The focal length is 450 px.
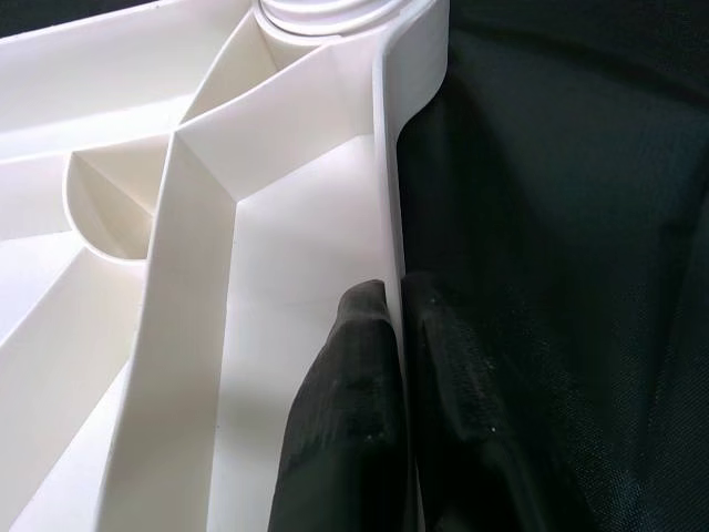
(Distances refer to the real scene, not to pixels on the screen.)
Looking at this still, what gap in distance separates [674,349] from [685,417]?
1.4cm

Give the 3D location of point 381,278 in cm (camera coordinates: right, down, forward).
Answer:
(0.5, 0.3, 9.2)

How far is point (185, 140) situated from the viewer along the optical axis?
0.14 meters

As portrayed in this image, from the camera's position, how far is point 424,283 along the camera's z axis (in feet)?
0.25

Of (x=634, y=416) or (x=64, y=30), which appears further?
(x=64, y=30)

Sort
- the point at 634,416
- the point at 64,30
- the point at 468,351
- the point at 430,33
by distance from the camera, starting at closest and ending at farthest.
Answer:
the point at 468,351
the point at 634,416
the point at 430,33
the point at 64,30

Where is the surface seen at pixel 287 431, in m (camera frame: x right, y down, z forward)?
(-0.011, 0.025, 0.068)

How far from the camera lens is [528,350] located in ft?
0.33

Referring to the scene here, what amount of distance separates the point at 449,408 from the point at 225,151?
11.0 centimetres

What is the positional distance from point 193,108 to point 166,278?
0.211 feet

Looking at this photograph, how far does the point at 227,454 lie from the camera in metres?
0.11

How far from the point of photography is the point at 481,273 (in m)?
0.11

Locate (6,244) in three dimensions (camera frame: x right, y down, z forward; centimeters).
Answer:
(-13.5, -0.8, 17.2)

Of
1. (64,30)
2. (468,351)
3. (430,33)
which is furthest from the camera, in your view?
(64,30)

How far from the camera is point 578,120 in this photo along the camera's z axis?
12.6 cm

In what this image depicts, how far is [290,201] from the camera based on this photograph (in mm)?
145

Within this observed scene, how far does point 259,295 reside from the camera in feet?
0.43

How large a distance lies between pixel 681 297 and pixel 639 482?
0.133 ft

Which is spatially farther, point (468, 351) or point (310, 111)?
point (310, 111)

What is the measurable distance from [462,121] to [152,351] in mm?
107

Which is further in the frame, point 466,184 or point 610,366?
point 466,184

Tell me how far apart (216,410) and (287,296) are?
3.6 cm

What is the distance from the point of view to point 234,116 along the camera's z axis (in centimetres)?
13.2
